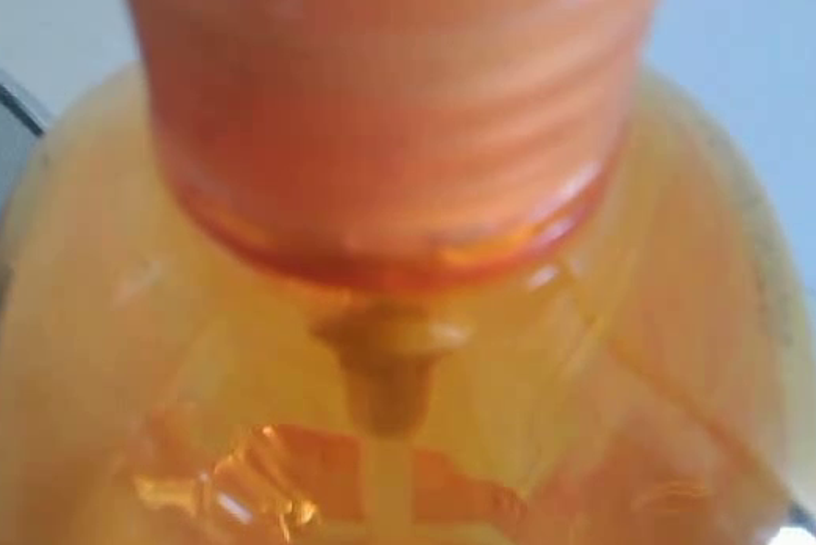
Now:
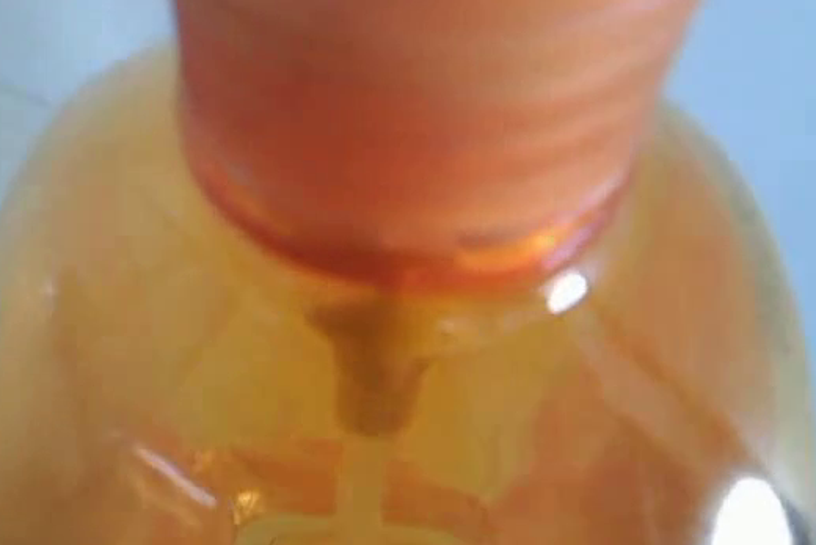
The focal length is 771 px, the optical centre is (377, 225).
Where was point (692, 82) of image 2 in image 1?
out of view
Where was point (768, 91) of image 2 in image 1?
out of view
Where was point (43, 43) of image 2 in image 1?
out of view
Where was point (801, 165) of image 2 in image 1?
out of view
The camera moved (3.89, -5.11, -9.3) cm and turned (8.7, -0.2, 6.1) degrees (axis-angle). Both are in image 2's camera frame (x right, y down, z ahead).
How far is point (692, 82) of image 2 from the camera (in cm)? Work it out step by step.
Same point in image 1: out of view, so can't triangulate
Depth ~ 37.9 cm
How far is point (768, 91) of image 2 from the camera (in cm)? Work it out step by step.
Same point in image 1: out of view, so can't triangulate
Depth ~ 37.3 cm
